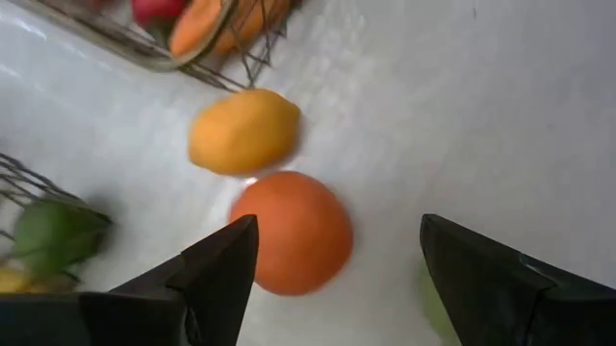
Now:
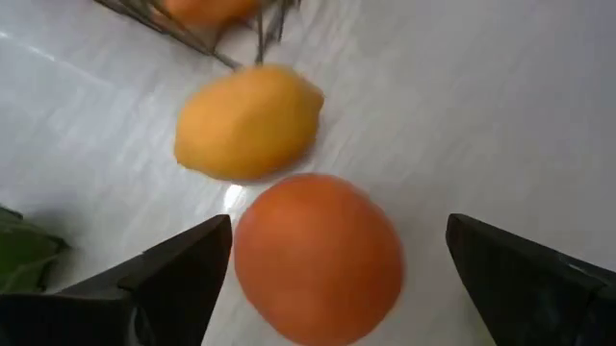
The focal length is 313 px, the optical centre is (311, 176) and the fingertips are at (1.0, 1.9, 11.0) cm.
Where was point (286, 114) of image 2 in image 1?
[268, 127]
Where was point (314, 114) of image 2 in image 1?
[293, 126]
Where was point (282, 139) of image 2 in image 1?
[266, 146]
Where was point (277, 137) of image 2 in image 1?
[262, 144]
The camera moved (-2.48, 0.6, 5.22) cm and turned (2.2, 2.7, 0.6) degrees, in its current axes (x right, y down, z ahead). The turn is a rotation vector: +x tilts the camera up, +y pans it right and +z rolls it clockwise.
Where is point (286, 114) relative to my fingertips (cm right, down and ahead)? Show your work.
In image 1: (268, 127)
Lens distortion: small
Corrected for the turn = (268, 127) rotated by (-2.2, -2.7, -0.6) degrees = (253, 139)
Parallax in x = 253 − 286 = -33 px
Pixels from centre = 253 − 311 = -58 px
Depth = (focal length × move right − pixels from centre × move ahead) ÷ parallax = (313 × (-2.48) − (-58) × 5.22) ÷ (-33) = (-776.24 − (-302.76)) ÷ (-33) = -473.48 ÷ (-33) = 14.3 cm
Right of the camera = (x − centre x) × depth ÷ focal length = (286 − 311) × 14.3 ÷ 313 = -1.1 cm
Down from the camera = (y − centre y) × depth ÷ focal length = (114 − 176) × 14.3 ÷ 313 = -2.8 cm
Offset = (right, down, depth) − fingertips = (-1.1, -2.8, 14.3) − (1.0, 1.9, 11.0) = (-2.1, -4.7, 3.3) cm
Between the fingers? no
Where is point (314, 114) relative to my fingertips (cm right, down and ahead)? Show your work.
In image 1: (293, 126)
Lens distortion: small
Corrected for the turn = (293, 126) rotated by (-2.2, -2.7, -0.6) degrees = (278, 138)
Parallax in x = 278 − 314 = -36 px
Pixels from centre = 278 − 311 = -33 px
Depth = (focal length × move right − pixels from centre × move ahead) ÷ parallax = (313 × (-2.48) − (-33) × 5.22) ÷ (-36) = (-776.24 − (-172.26)) ÷ (-36) = -603.98 ÷ (-36) = 16.8 cm
Right of the camera = (x − centre x) × depth ÷ focal length = (314 − 311) × 16.8 ÷ 313 = 0.2 cm
Down from the camera = (y − centre y) × depth ÷ focal length = (114 − 176) × 16.8 ÷ 313 = -3.3 cm
Offset = (right, down, depth) − fingertips = (0.2, -3.3, 16.8) − (1.0, 1.9, 11.0) = (-0.8, -5.2, 5.8) cm
Between the fingers? no
